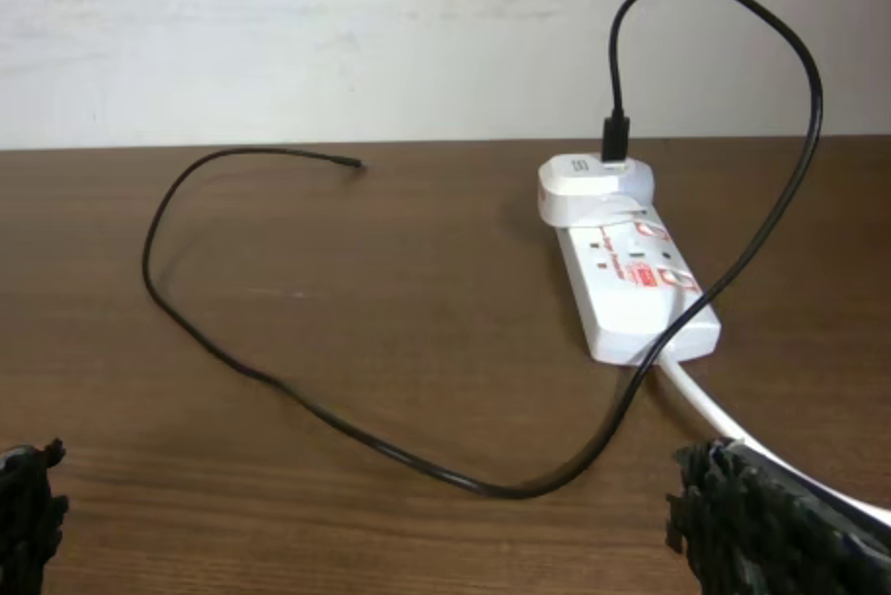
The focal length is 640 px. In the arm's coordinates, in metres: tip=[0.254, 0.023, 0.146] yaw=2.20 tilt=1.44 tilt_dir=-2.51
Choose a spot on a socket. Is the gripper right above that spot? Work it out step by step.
Socket: pixel (628, 272)
Going straight down, the gripper lands: below the image
Offset right in the image: about 0.145 m
Offset up in the image: about 0.241 m
Image right, in the arm's axes = (cos(yaw), sin(yaw)) = (cos(2.20), sin(2.20)) = (-0.589, 0.808)
Image up, in the arm's axes = (-sin(yaw), cos(yaw)) = (-0.808, -0.589)
Move = offset right * image right + offset up * image up = 0.145 * (-0.589, 0.808) + 0.241 * (-0.808, -0.589) = (-0.280, -0.025) m
New position = tip + move = (0.254, 0.023) + (-0.280, -0.025) = (-0.026, -0.002) m
Distance to move = sqrt((-0.280)^2 + (-0.025)^2) = 0.281 m
Lined up (within 0.02 m)? 0.281 >= 0.02, so no
